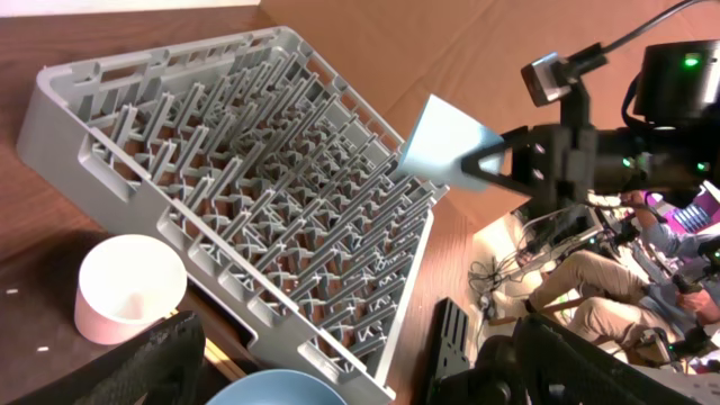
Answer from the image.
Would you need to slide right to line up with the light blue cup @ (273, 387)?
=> no
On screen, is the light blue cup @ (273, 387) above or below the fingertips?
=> below
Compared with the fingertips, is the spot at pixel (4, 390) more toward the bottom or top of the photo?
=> bottom
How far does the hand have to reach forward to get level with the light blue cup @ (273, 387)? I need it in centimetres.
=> 17.2
